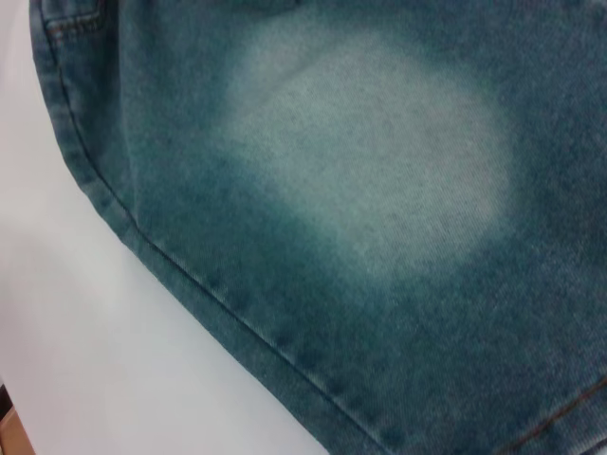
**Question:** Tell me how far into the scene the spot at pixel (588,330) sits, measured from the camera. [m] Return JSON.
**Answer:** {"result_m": 0.190}

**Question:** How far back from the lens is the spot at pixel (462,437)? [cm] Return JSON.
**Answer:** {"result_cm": 19.8}

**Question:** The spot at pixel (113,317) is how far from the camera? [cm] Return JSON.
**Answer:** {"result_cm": 30.0}

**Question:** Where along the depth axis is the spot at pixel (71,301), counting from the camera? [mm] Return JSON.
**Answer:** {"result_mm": 320}

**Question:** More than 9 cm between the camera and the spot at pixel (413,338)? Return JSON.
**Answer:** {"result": true}

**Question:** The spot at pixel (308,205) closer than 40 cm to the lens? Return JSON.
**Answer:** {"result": true}

